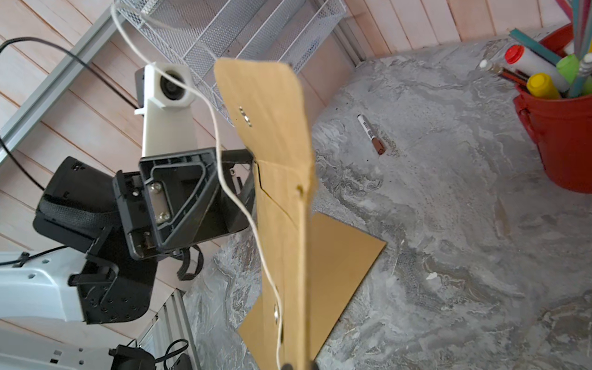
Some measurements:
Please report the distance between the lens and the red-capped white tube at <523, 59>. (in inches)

10.8 inches

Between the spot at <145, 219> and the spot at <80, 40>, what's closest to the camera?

the spot at <145, 219>

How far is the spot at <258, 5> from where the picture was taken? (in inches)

26.0 inches

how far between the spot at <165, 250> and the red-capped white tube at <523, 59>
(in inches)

13.0 inches

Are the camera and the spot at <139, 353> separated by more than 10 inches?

yes

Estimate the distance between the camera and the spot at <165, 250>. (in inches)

8.7 inches

